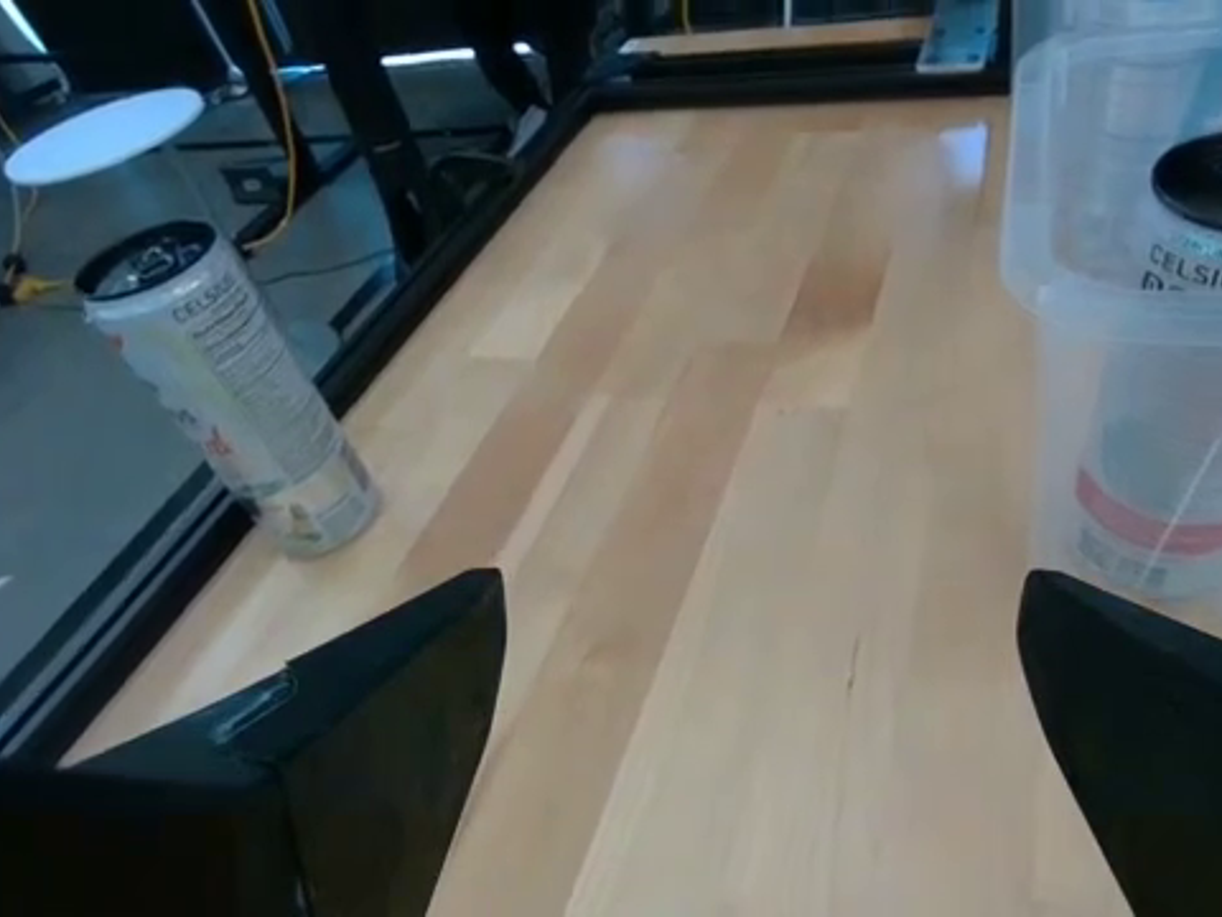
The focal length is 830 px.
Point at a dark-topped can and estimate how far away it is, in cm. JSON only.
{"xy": [222, 383], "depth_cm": 32.9}
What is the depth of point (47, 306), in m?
2.687
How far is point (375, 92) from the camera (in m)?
2.073
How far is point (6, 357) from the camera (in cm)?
250.4
